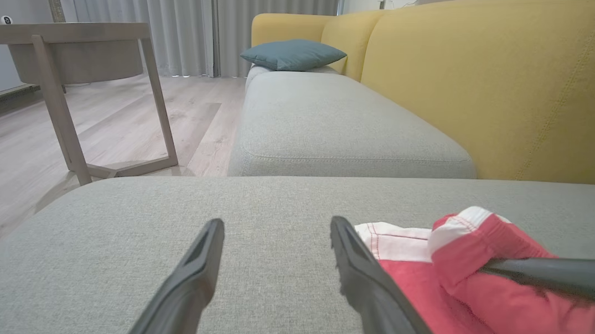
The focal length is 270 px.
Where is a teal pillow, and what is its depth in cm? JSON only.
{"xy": [299, 54], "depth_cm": 150.7}
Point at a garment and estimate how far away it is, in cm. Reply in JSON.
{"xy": [493, 318], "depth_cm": 17.0}
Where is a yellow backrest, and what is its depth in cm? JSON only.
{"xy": [503, 65], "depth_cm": 57.2}
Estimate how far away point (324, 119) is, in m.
0.67
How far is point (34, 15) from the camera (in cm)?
232.1
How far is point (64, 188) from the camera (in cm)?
104.3
